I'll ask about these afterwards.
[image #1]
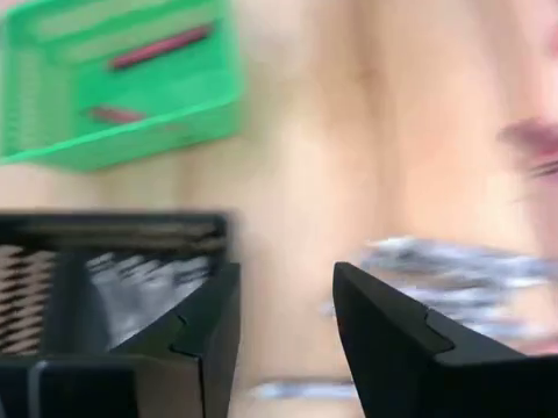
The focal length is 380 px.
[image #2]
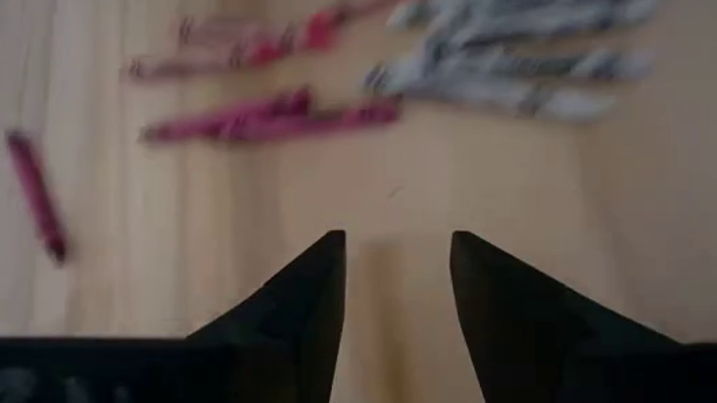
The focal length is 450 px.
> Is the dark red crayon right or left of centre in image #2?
left
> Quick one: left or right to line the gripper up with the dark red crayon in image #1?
left
